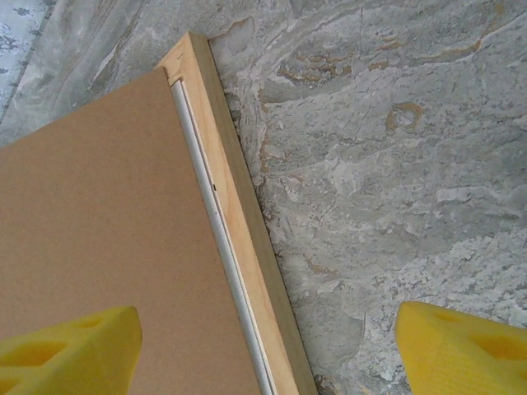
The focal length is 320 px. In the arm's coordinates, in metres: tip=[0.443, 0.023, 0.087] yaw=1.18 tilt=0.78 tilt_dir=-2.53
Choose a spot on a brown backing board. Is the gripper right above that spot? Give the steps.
Brown backing board: at (104, 228)
Spot straight below the gripper: (365, 266)
Offset right in the picture ≈ -0.157 m
Offset up in the picture ≈ 0.011 m
Picture right, in the arm's axes = (cos(yaw), sin(yaw)) = (cos(1.18), sin(1.18)) = (0.381, 0.925)
Picture up, in the arm's axes = (-sin(yaw), cos(yaw)) = (-0.925, 0.381)
Move = offset right × picture right + offset up × picture up = -0.157 × (0.381, 0.925) + 0.011 × (-0.925, 0.381) = (-0.070, -0.141) m
New position = tip + move = (0.443, 0.023) + (-0.070, -0.141) = (0.373, -0.118) m
Distance to move = √((-0.070)² + (-0.141)²) = 0.157 m
Lined up (within 0.02 m)? 0.157 ≥ 0.02, so no
